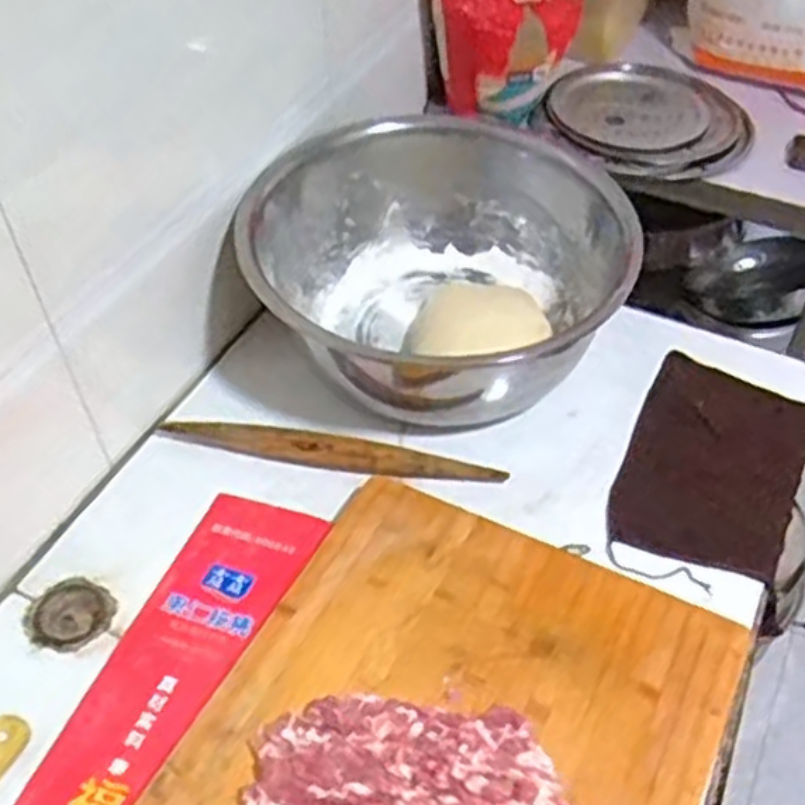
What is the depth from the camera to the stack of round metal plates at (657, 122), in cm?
127.6
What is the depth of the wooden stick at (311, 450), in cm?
88.8
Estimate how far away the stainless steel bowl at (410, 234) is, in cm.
96.1
